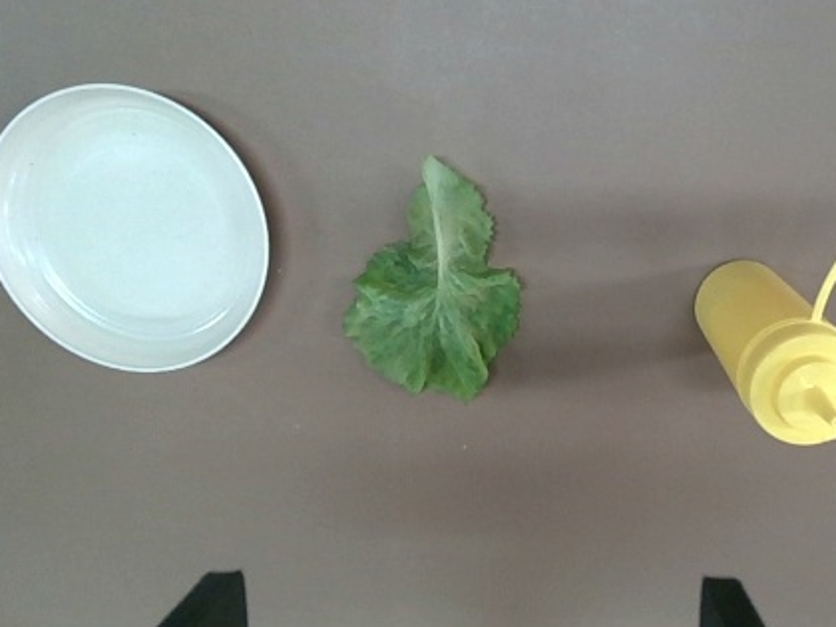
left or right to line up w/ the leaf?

Left

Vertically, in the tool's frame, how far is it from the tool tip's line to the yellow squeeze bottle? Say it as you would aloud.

Twenty millimetres up

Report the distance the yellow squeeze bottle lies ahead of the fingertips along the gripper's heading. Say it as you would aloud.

One hundred forty-eight millimetres

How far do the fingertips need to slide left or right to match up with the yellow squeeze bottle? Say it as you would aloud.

One hundred eighteen millimetres right

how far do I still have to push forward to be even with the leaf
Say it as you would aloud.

Three hundred eighty millimetres

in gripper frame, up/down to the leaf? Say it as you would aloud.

Eighteen millimetres up

